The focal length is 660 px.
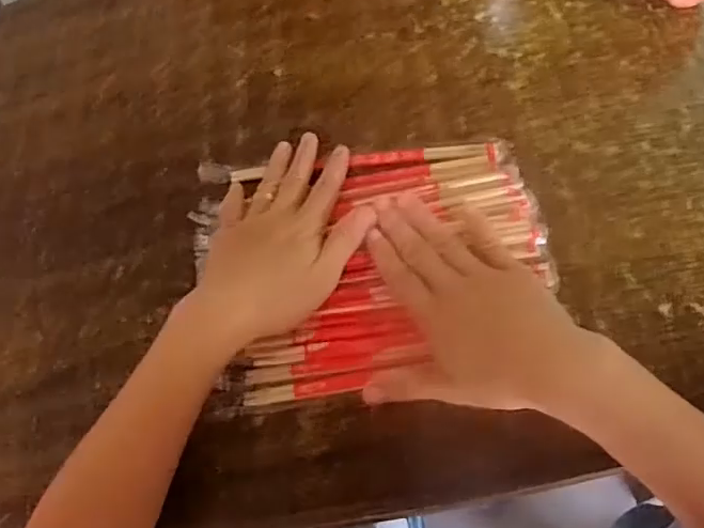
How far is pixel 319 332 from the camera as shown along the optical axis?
1.318 ft

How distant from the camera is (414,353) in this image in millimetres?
387

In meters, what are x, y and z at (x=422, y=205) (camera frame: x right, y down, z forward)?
(0.044, -0.037, 0.414)

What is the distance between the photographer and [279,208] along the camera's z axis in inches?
16.58

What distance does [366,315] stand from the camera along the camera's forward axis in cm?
40.5

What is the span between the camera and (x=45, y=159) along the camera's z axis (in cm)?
51.9

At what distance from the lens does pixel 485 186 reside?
0.429 meters

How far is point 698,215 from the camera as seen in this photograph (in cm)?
40.9

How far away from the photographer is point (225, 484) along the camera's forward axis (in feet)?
1.232

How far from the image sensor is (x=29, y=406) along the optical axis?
0.417 metres
